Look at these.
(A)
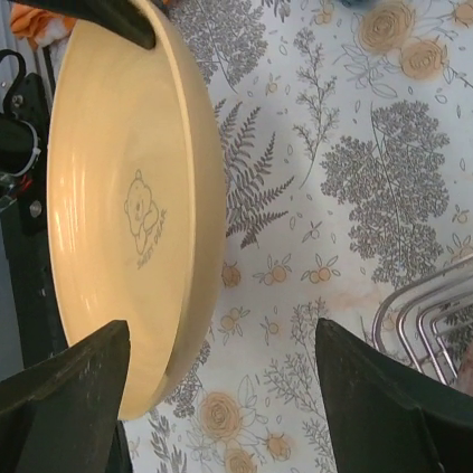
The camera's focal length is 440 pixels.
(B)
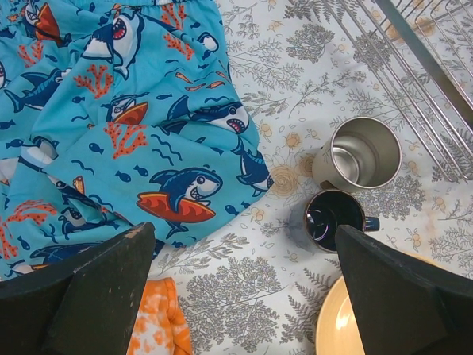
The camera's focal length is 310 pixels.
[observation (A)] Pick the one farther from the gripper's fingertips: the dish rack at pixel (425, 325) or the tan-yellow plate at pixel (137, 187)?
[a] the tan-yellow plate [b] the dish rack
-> b
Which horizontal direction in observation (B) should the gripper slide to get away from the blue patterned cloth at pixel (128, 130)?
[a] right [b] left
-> a
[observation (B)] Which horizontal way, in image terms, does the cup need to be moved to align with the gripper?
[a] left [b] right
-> a
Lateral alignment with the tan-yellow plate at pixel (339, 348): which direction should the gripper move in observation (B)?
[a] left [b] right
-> b
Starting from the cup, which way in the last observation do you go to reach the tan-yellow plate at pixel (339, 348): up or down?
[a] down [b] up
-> a
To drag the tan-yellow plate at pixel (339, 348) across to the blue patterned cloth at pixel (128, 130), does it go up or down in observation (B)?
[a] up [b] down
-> a
